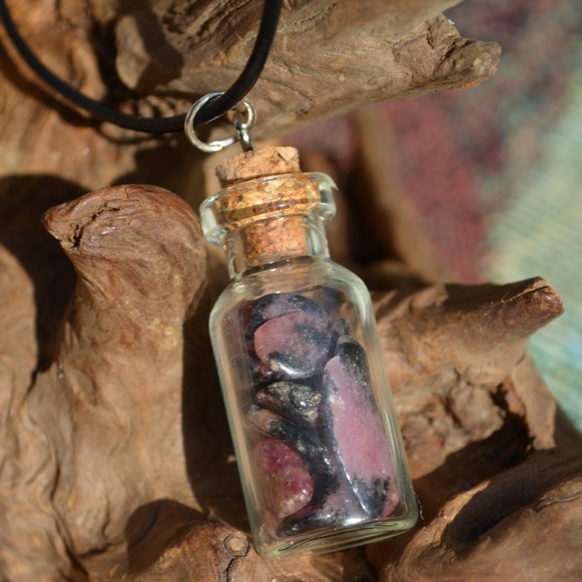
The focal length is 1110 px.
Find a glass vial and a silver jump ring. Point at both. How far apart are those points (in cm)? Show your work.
Glass vial: at (303, 373), depth ≈ 9.9 cm
Silver jump ring: at (218, 142), depth ≈ 10.7 cm
Gap across the image ≈ 2.3 cm
Depth gap = 10.7 − 9.9 = 0.8 cm
Total distance = √(gap across the image² + depth gap²) = √(2.3² + 0.8²) = 2.4 cm
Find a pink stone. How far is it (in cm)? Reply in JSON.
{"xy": [357, 429], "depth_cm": 10.0}
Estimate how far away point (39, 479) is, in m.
0.111
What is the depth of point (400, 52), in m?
0.101
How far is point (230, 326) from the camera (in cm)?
10.4
